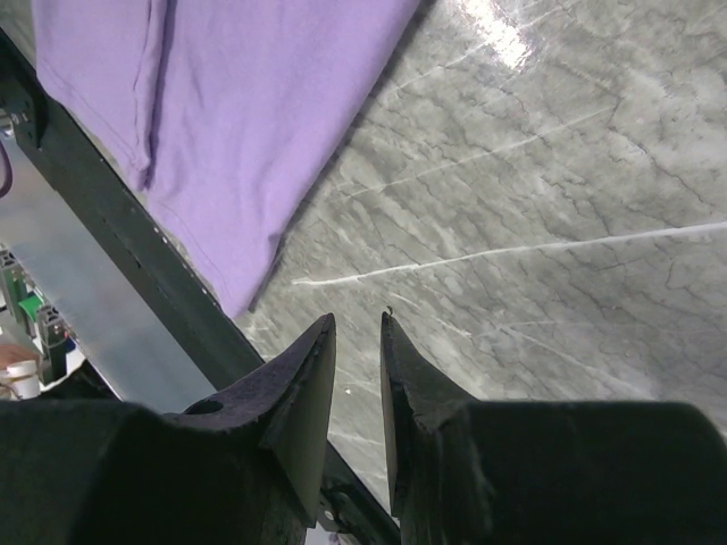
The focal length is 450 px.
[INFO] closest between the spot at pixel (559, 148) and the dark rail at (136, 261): the spot at pixel (559, 148)
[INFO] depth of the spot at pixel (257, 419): 2.6in
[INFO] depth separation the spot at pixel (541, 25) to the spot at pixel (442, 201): 2.0in
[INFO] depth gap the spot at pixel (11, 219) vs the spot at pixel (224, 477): 22.2in
